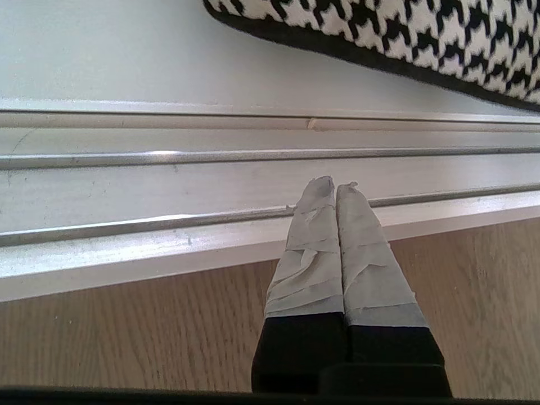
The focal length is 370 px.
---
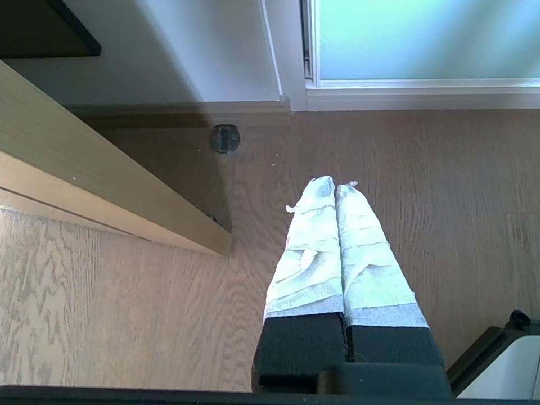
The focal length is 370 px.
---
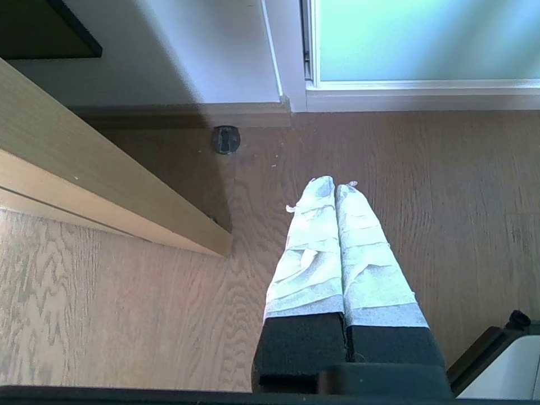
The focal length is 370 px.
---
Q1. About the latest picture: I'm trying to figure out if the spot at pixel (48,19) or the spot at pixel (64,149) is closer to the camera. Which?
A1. spot at pixel (64,149)

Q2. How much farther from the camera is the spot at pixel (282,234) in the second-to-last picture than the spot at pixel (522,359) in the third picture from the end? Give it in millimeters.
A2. 266

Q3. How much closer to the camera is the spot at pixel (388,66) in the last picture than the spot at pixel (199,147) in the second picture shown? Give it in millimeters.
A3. 143

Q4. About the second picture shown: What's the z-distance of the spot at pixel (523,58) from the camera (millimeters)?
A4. 596

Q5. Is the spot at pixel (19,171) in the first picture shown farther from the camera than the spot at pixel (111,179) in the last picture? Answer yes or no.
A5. no

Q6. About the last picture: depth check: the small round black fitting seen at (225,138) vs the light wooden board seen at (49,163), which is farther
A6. small round black fitting

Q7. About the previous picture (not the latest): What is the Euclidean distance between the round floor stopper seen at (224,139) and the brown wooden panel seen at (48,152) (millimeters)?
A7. 543

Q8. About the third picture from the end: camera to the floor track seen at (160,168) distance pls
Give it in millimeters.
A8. 244

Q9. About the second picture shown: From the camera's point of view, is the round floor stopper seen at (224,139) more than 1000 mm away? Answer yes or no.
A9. no

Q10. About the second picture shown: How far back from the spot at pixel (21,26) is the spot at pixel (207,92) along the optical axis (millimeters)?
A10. 174

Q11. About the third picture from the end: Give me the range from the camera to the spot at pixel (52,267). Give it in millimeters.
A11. 219

